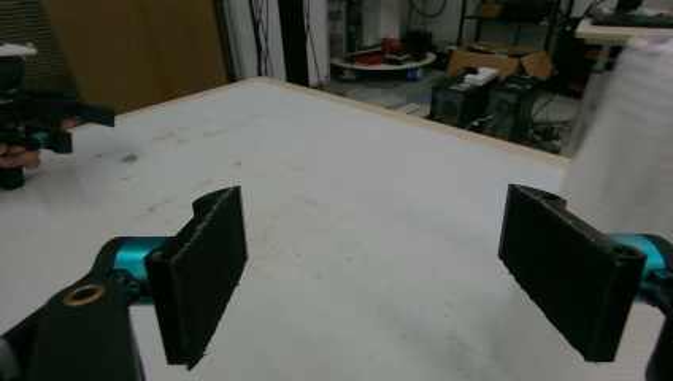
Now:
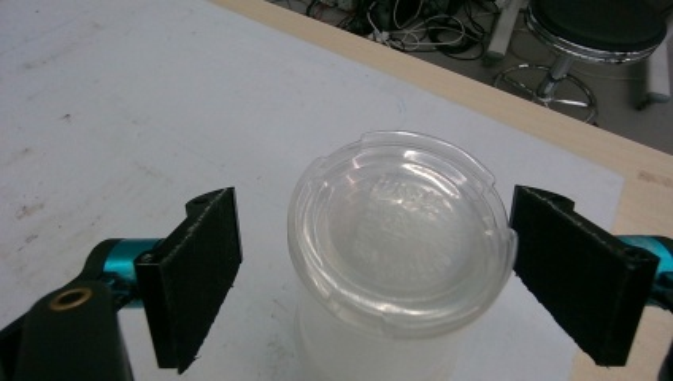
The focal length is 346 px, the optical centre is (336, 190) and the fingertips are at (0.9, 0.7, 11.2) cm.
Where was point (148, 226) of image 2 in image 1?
[314, 237]
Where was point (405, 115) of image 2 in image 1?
[529, 176]
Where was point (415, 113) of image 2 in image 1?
[537, 176]
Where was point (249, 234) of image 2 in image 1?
[408, 250]
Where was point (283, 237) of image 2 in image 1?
[441, 253]
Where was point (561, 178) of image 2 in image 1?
out of view
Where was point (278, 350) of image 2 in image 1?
[459, 343]
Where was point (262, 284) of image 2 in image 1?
[430, 289]
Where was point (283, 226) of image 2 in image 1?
[438, 246]
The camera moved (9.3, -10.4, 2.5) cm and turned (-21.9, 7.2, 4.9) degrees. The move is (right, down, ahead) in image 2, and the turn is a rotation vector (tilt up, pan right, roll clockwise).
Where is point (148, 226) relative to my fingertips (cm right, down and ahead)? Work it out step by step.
In image 1: (314, 237)
Lens distortion: small
Without the rotation = (314, 237) rotated by (21.9, -7.2, -4.9) degrees = (267, 106)
Disparity in y = 106 - 226 = -120 px
Pixels from centre = 106 - 190 = -84 px
Depth = (focal length * move down - pixels from centre * move ahead) / disparity = (346 * (-10.4) - (-84) * 2.5) / (-120) = (-3598.4 - (-210)) / (-120) = -3388.4 / (-120) = 28.2 cm
Right of the camera = (x - centre x) * depth / focal length = (148 - 336) * 28.2 / 346 = -15.3 cm
Down from the camera = (y - centre y) * depth / focal length = (226 - 190) * 28.2 / 346 = 2.9 cm
From the fingertips = (right, down, depth) - fingertips = (-15.3, 2.9, 28.2) - (0.9, 0.7, 11.2) = (-16.2, 2.2, 17.0) cm
Would the fingertips close on that exact spot? no
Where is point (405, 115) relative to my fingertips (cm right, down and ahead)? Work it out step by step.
In image 1: (529, 176)
Lens distortion: small
Without the rotation = (529, 176) rotated by (21.9, -7.2, -4.9) degrees = (483, 24)
Disparity in y = 24 - 115 = -91 px
Pixels from centre = 24 - 190 = -166 px
Depth = (focal length * move down - pixels from centre * move ahead) / disparity = (346 * (-10.4) - (-166) * 2.5) / (-91) = (-3598.4 - (-415)) / (-91) = -3183.4 / (-91) = 35.0 cm
Right of the camera = (x - centre x) * depth / focal length = (405 - 336) * 35.0 / 346 = 7.0 cm
Down from the camera = (y - centre y) * depth / focal length = (115 - 190) * 35.0 / 346 = -7.6 cm
From the fingertips = (right, down, depth) - fingertips = (7.0, -7.6, 35.0) - (0.9, 0.7, 11.2) = (6.1, -8.3, 23.8) cm
Would the fingertips close on that exact spot? no
